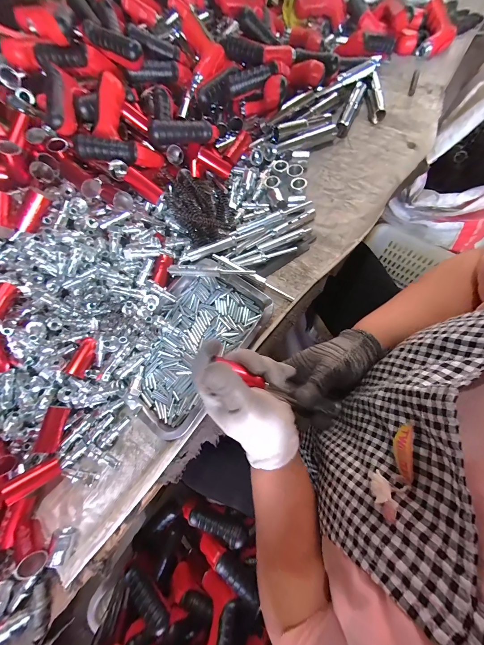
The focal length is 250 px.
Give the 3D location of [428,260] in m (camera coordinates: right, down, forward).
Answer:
(0.587, -0.193, 0.790)

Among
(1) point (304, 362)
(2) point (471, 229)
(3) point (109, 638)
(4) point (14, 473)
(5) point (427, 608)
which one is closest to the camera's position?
(5) point (427, 608)

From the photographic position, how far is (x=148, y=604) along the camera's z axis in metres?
0.423

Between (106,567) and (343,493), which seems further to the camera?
(106,567)

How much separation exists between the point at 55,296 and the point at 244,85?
0.529 meters

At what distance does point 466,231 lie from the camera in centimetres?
69.1

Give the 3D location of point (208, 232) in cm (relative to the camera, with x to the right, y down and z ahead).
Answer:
(-6.1, -16.5, 46.1)

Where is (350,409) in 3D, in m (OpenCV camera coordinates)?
(0.124, 0.099, 0.288)

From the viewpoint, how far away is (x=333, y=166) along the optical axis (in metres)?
0.503

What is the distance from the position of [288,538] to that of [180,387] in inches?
8.97

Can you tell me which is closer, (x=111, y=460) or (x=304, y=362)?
(x=304, y=362)

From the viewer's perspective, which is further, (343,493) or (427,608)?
(343,493)

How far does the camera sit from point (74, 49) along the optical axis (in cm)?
44.4

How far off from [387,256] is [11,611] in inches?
44.55

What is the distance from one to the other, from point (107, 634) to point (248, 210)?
0.943 metres

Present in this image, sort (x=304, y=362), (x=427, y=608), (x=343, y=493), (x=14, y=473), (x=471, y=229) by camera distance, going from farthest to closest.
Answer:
(x=471, y=229) > (x=14, y=473) > (x=304, y=362) > (x=343, y=493) > (x=427, y=608)

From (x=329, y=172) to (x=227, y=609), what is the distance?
2.611 ft

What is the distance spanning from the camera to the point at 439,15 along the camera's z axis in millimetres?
583

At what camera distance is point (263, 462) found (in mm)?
243

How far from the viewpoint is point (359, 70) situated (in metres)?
0.536

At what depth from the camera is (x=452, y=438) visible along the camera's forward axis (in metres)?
0.152

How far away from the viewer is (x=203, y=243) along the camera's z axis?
0.448 m

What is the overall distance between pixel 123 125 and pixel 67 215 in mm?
230
